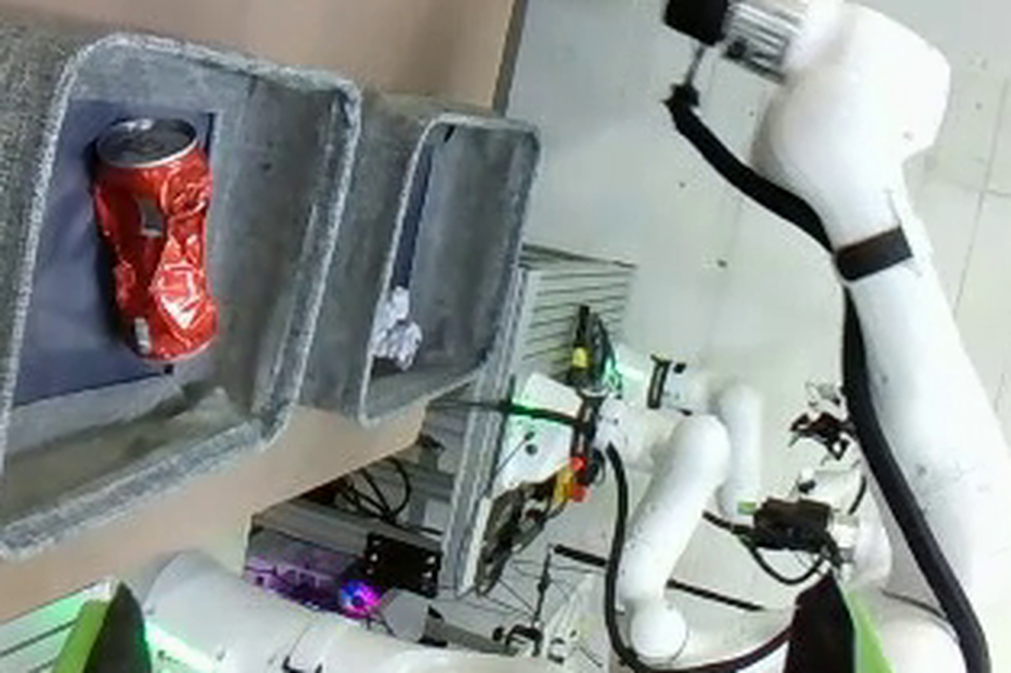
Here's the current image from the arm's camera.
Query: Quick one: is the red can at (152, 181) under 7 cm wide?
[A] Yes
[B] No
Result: A
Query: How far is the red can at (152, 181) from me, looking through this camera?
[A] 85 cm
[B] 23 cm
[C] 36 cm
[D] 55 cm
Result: D
